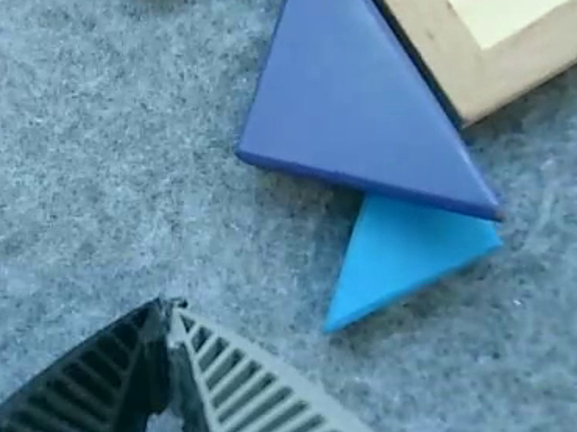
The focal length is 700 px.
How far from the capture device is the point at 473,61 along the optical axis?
0.417 feet

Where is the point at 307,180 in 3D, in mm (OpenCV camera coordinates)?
(4, -7, 136)

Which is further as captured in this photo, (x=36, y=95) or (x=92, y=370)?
(x=36, y=95)

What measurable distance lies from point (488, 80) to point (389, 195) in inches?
1.10

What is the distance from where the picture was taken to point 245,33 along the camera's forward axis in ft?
0.456

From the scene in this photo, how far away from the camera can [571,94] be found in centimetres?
13.6

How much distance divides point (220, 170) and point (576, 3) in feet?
0.225

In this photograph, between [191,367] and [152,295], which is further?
[152,295]

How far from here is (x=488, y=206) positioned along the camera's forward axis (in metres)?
0.113

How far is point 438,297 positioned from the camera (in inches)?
5.23

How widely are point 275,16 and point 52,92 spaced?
0.156 feet

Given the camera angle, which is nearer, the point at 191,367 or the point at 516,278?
the point at 191,367

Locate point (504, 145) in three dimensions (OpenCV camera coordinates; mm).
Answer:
(39, -13, 135)

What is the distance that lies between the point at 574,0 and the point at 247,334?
82 mm

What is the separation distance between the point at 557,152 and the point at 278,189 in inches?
2.00

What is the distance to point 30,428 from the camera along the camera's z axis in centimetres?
9.0

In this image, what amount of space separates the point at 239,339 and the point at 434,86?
0.186 feet

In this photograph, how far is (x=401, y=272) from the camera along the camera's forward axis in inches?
4.89

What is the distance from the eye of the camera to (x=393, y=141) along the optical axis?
119 mm

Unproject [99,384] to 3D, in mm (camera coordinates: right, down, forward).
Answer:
(-28, 25, 101)

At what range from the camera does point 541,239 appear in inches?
5.24
